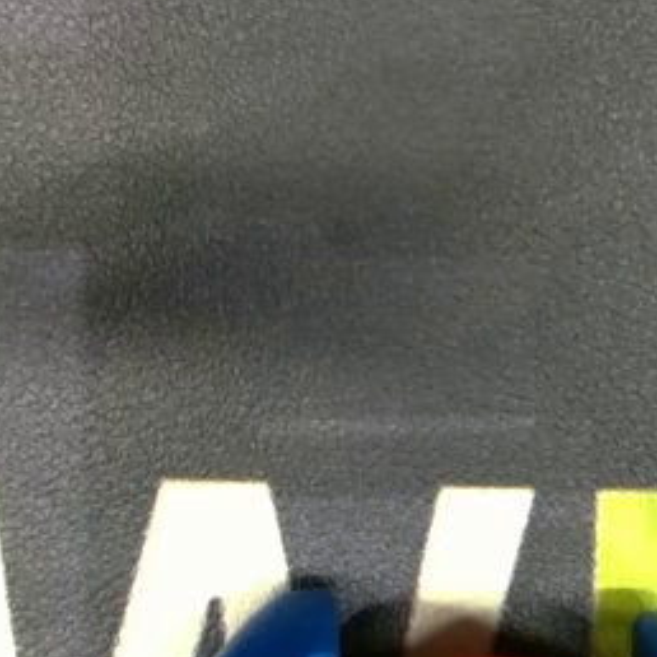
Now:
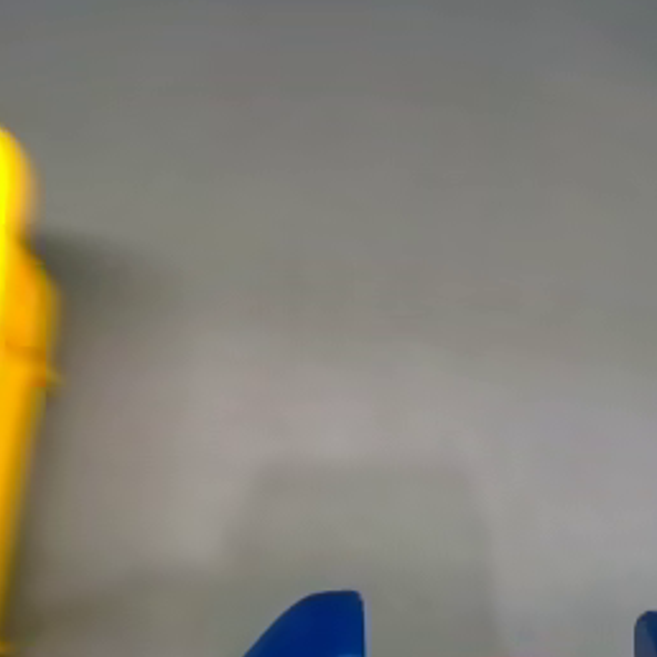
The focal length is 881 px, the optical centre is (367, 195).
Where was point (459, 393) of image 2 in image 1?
out of view
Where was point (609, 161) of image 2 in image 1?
out of view
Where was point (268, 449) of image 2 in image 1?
out of view
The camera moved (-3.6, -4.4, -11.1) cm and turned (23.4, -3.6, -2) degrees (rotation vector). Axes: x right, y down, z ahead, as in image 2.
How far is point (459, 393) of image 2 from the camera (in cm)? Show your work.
Same point in image 1: out of view, so can't triangulate
Depth by eye ≈ 19.5 cm
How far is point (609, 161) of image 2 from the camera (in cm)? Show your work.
Same point in image 1: out of view, so can't triangulate
Depth by eye ≈ 21.4 cm
